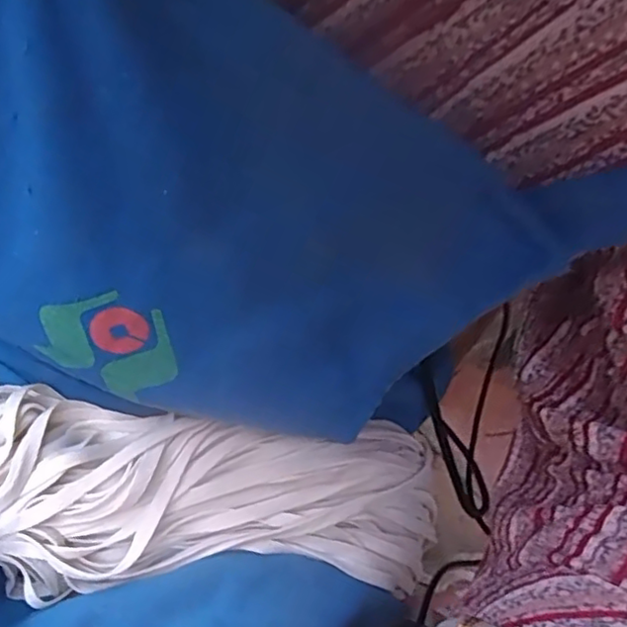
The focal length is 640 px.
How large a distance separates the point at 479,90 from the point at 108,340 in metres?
0.161

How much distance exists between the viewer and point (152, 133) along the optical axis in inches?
8.82

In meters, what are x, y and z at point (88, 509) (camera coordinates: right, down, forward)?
(-0.106, 0.092, 0.275)

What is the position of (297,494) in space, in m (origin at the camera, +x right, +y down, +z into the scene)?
(-0.010, 0.094, 0.322)

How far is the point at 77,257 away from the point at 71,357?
0.056 m

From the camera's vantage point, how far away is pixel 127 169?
230mm

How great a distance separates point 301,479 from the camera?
0.325 metres

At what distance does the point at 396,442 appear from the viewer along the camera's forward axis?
37.8 cm

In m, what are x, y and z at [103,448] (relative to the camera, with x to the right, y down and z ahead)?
(-0.107, 0.068, 0.303)

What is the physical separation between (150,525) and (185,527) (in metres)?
0.020

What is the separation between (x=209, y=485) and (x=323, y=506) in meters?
0.061

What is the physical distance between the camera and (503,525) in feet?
0.933

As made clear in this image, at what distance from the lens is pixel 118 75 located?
213 millimetres

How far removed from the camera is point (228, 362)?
0.288 meters

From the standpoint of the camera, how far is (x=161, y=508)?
0.293 meters

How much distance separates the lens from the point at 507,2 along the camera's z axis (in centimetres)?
21.1
